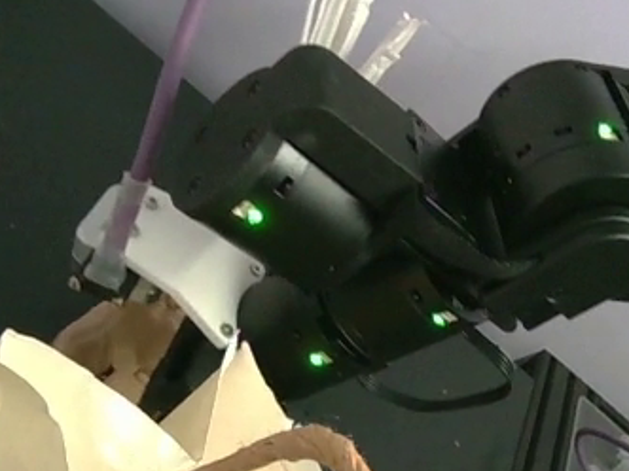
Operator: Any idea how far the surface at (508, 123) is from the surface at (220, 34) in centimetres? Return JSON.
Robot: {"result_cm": 59.5}
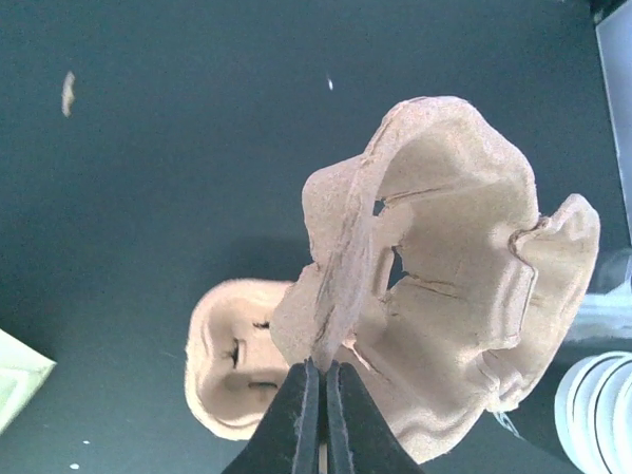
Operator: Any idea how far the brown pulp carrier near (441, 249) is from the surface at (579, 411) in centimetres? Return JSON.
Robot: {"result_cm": 18.9}
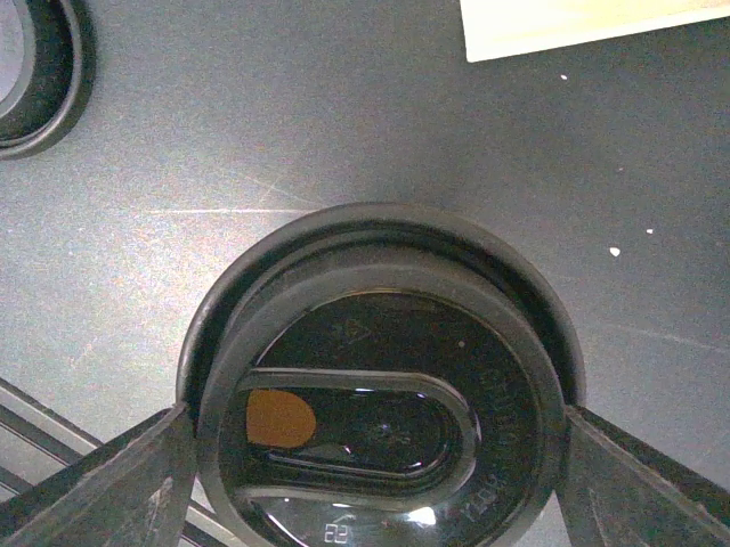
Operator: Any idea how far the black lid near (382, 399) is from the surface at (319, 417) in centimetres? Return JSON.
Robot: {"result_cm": 1.3}
